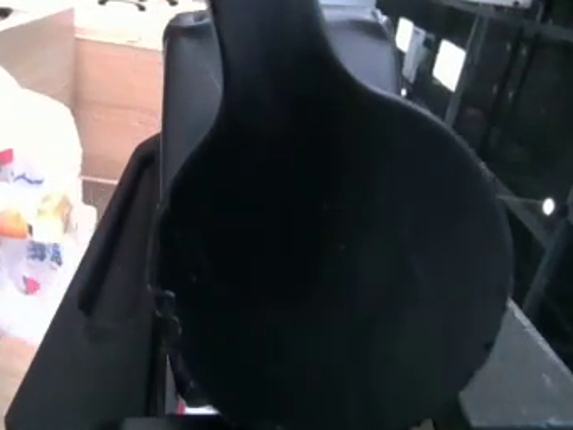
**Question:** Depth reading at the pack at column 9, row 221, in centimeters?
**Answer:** roughly 57.8 centimetres

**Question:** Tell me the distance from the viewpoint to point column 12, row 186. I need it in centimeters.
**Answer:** roughly 59.1 centimetres

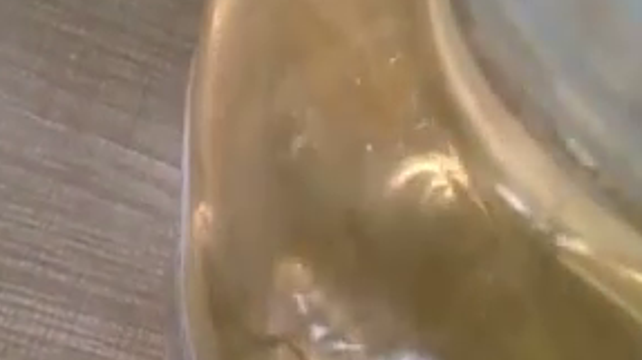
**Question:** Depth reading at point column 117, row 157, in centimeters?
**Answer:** roughly 18.4 centimetres

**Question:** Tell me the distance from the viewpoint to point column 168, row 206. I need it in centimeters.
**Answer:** roughly 18.4 centimetres

